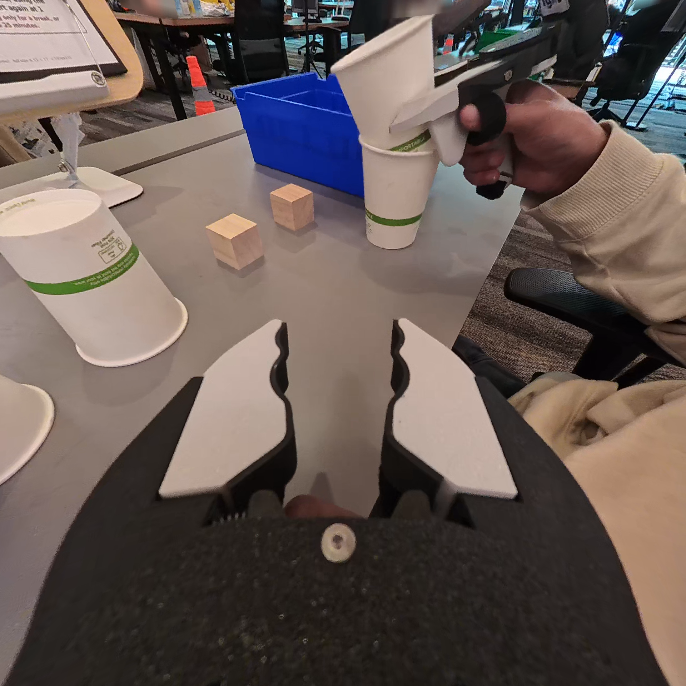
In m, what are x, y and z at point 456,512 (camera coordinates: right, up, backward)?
(0.025, -0.037, -0.062)

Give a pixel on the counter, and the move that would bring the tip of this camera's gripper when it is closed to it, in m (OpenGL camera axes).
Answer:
(334, 289), offset (-0.008, 0.047, -0.162)

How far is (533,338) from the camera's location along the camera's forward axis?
1.245 m

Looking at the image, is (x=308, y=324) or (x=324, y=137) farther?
(x=324, y=137)

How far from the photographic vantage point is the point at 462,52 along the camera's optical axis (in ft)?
5.318

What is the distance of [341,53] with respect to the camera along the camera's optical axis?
299.0cm

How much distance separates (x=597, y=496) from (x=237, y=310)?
1.062ft

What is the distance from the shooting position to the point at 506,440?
7.1 cm

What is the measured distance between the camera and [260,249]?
333 mm

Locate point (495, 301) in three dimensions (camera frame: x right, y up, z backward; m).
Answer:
(0.735, 0.199, -1.388)

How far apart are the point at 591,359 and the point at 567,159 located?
0.941 ft

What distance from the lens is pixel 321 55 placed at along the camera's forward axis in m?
3.113

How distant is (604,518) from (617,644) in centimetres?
21.6

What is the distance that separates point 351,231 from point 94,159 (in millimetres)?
499

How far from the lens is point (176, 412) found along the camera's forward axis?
0.259ft

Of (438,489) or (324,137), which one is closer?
(438,489)

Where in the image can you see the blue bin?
[297,122]

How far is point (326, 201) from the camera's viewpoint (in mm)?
434

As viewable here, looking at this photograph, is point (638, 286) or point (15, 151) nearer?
point (638, 286)
